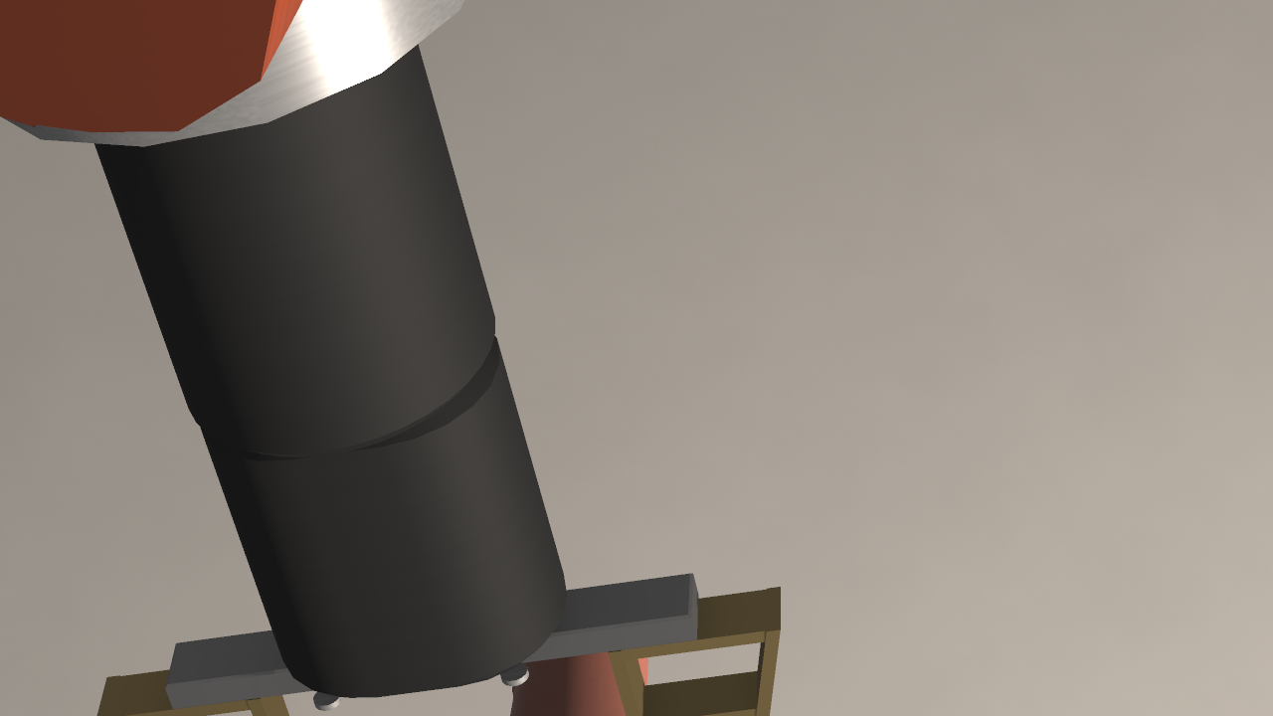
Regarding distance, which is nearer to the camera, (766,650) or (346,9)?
(346,9)

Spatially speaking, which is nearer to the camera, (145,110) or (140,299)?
(145,110)

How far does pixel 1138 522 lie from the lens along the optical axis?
3.693 ft

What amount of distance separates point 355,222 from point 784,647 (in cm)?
61.3

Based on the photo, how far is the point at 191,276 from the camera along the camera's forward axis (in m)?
0.510

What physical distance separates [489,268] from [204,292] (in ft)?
2.198

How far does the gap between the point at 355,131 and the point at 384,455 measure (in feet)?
0.205

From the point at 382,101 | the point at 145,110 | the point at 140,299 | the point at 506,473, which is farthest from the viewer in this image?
the point at 140,299

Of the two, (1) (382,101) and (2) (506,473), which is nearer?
(1) (382,101)

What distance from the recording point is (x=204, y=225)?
1.647 feet

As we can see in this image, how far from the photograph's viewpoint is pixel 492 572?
1.815 feet

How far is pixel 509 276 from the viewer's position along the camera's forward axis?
1.178 m

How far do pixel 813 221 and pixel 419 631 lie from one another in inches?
25.62

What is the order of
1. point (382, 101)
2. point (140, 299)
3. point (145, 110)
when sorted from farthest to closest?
1. point (140, 299)
2. point (382, 101)
3. point (145, 110)

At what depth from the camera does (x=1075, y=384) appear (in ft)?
3.790

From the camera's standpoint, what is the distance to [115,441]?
114.1cm

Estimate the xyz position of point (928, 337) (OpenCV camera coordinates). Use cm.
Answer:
(10.5, -0.7, 116.5)

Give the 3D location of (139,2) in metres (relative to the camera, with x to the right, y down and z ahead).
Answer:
(-0.068, -0.049, 0.445)

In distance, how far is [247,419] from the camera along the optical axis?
0.525 metres

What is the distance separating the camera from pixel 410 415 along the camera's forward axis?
52.6 centimetres

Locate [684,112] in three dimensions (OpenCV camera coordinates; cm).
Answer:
(1.8, -9.2, 121.8)

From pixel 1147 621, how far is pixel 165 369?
0.357m

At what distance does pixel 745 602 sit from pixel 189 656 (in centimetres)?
10.2
